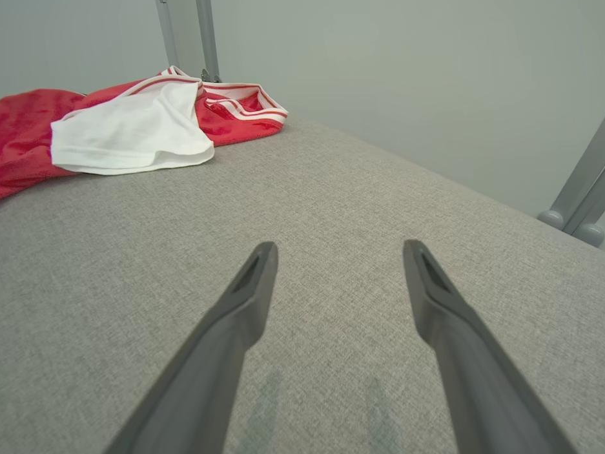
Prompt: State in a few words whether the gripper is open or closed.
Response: The gripper is open.

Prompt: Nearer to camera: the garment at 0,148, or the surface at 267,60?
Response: the garment at 0,148

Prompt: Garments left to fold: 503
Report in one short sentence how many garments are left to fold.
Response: There are 503 garments left to fold.

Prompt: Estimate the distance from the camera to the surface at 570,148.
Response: 426 mm

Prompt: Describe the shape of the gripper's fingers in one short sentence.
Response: The fingers are long and narrow, with rounded tips.

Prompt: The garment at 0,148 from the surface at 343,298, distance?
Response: 321 mm

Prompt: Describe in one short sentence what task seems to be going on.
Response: The robot seems to be handling or folding clothes on a table.

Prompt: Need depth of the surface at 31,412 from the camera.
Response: 140 mm

